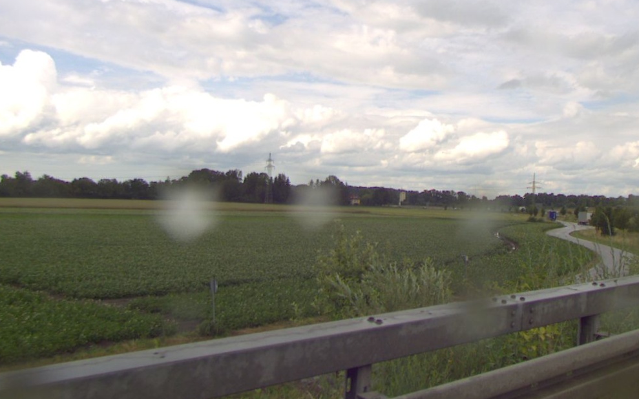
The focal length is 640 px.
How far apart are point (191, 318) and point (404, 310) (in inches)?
450

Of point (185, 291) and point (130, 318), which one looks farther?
point (185, 291)

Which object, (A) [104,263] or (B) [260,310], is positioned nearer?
(B) [260,310]

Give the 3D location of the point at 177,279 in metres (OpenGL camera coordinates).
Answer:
(-9.39, -5.11, -43.01)

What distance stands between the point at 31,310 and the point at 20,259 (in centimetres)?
2439

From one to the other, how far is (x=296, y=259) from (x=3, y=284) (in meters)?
24.9

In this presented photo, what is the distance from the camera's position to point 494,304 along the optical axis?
13749mm

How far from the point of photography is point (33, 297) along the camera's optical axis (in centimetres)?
3541

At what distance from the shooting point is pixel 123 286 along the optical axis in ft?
131

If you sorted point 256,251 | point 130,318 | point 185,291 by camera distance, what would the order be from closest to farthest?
point 130,318 < point 185,291 < point 256,251

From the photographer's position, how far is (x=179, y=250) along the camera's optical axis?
217ft

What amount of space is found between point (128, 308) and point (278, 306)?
23.8 ft

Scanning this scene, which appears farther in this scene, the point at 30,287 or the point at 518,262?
the point at 518,262

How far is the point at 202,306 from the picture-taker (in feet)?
111

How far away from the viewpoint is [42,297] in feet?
117

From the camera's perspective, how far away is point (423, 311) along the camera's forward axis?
35.1 meters

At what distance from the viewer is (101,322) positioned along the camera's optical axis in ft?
93.0

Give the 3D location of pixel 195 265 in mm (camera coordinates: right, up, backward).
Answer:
(-9959, -5121, -52063)

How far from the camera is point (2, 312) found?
101 feet

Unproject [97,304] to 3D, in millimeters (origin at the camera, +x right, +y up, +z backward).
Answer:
(-10801, -4921, -31778)

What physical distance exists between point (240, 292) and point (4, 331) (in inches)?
558

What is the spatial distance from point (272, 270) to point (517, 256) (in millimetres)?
27978

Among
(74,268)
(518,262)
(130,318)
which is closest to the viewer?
(130,318)
